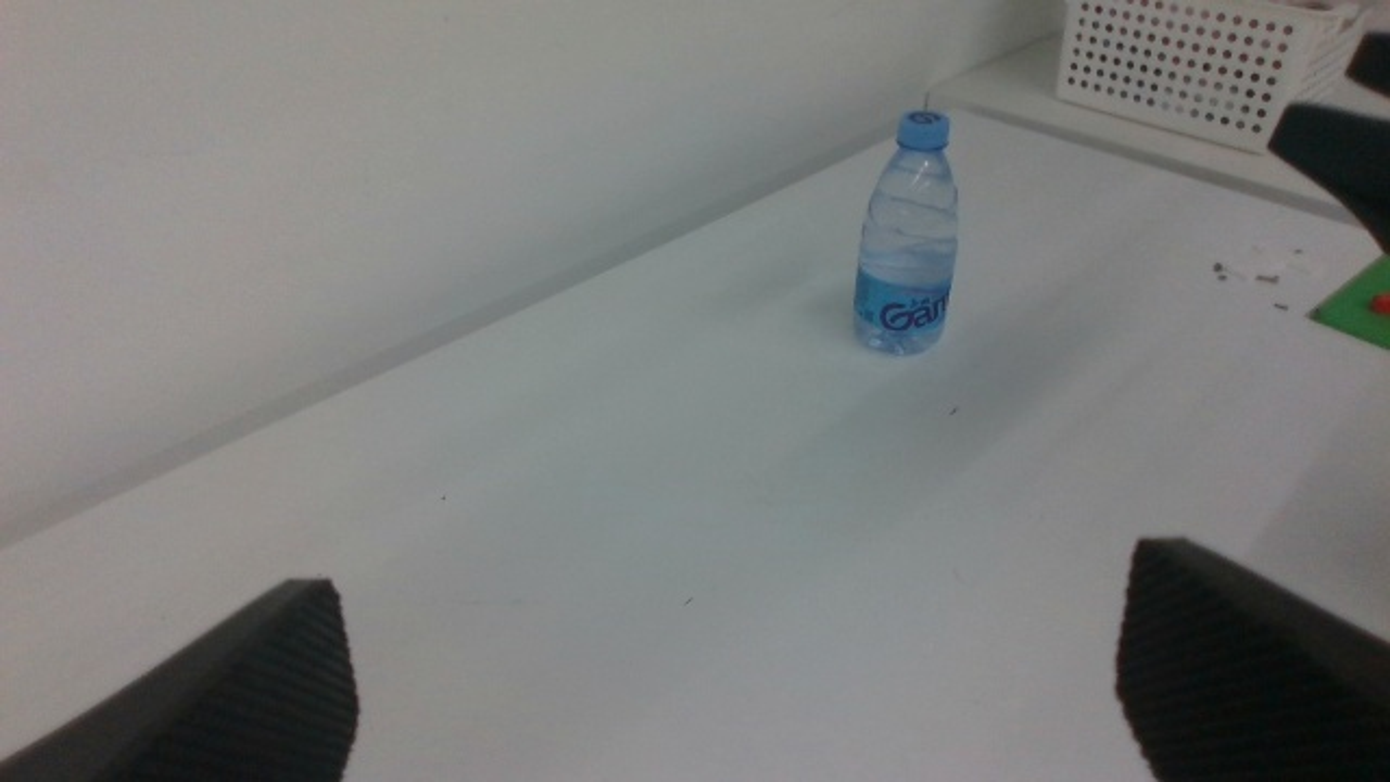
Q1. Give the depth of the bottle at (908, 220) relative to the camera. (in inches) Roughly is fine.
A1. 25 in from the camera.

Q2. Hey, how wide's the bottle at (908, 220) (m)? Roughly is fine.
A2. Around 0.06 m, I'd say.

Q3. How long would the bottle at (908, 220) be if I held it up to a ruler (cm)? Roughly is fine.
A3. That's around 16 cm.

